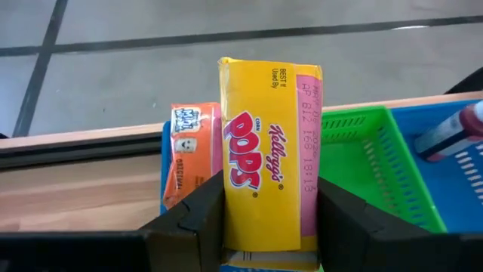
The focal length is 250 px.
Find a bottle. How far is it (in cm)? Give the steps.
Pixel: (456, 133)
Edges: (446, 120), (461, 149)
Apparent size = √((461 - 446)² + (149 - 120)²) = 33 px
Actual size ≈ 3.3 cm
Distance = focal length × actual size / apparent size = 250 × 3.3 / 33 = 25.0 cm
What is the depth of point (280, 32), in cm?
158.3
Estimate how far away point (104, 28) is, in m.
1.54
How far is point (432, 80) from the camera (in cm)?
144.0
